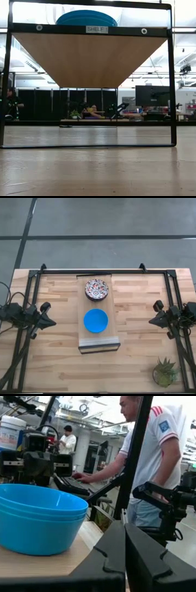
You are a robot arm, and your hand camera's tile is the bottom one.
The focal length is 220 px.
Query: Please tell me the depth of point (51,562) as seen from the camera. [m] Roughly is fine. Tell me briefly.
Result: Somewhere near 0.26m.
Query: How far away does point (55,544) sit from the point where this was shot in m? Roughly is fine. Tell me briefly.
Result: Maybe 0.27m.
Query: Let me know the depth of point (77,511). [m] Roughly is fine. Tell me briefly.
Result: Looks like 0.28m.
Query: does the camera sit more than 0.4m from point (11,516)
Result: Nope.
